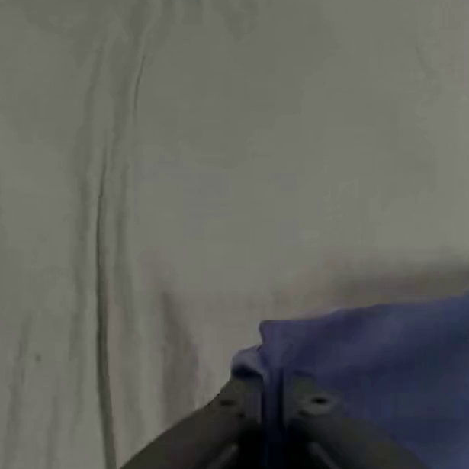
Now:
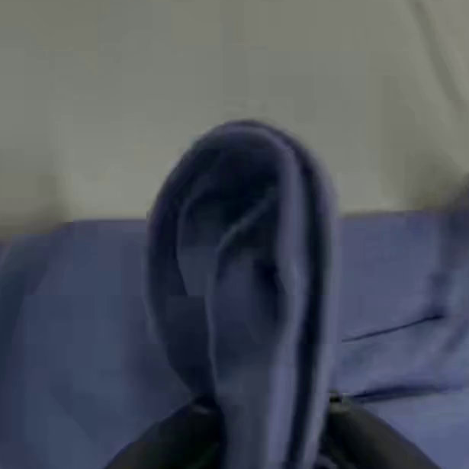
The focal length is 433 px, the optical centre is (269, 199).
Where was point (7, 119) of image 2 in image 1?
out of view
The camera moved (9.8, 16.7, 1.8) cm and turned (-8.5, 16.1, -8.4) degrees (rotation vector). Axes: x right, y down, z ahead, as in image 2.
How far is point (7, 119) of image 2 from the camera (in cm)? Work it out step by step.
Same point in image 1: out of view, so can't triangulate
Depth by eye: about 18.2 cm
